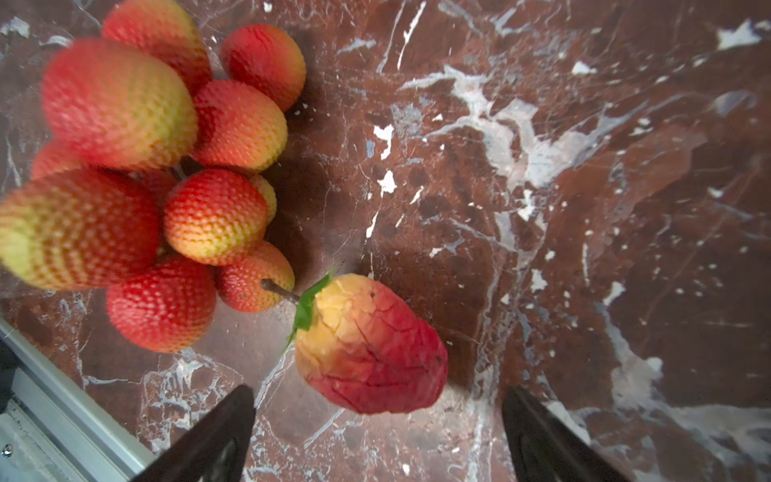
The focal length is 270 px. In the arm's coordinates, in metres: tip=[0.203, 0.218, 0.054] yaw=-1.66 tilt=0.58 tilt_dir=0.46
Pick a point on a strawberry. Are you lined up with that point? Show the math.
Strawberry: pixel (372, 346)
Spot straight below the gripper: (379, 387)
Gap right in the image ~ -0.001 m
Gap up in the image ~ 0.015 m
Image right, in the arm's axes = (cos(yaw), sin(yaw)) = (cos(-1.66), sin(-1.66)) = (-0.089, -0.996)
Image up, in the arm's axes = (-sin(yaw), cos(yaw)) = (0.996, -0.089)
Move = gap right * image right + gap up * image up = -0.001 * (-0.089, -0.996) + 0.015 * (0.996, -0.089) = (0.015, 0.000) m
Goal = tip + move = (0.203, 0.218) + (0.015, 0.000) = (0.218, 0.218) m
Distance to move = sqrt(0.015**2 + 0.000**2) = 0.015 m
Lined up (within 0.02 m)? 0.015 < 0.02, so yes
